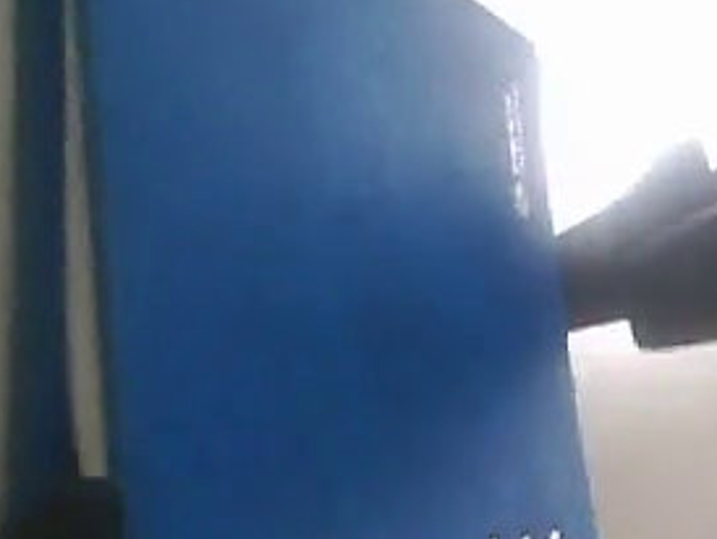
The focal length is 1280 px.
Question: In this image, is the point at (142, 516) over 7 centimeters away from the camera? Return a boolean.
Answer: true

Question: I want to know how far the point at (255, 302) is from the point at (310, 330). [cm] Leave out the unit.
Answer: 1.4

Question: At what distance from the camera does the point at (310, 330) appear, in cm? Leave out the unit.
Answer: 20.2

